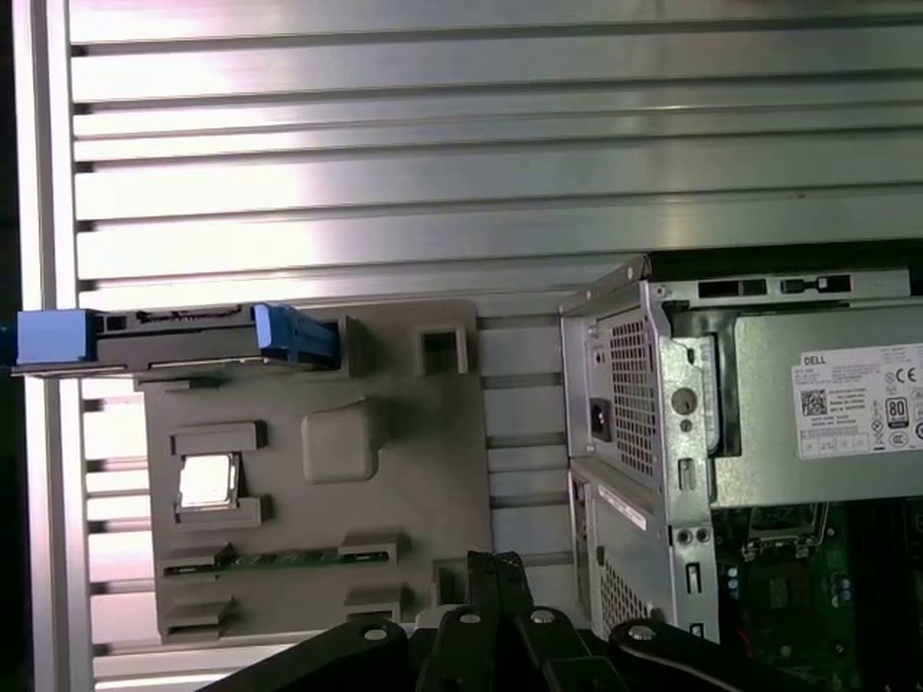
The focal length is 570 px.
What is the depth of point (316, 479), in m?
0.233
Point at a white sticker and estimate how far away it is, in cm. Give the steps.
Location: (857, 395)
Endpoints: (856, 350), (864, 453)
Apparent size = sqrt((864 - 856)^2 + (453 - 350)^2) = 103 px
Real size: about 4.2 cm
Distance = focal length * real size / apparent size = 570 * 4.2 / 103 = 23.2 cm
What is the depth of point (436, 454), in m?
0.372
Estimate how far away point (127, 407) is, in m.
0.373
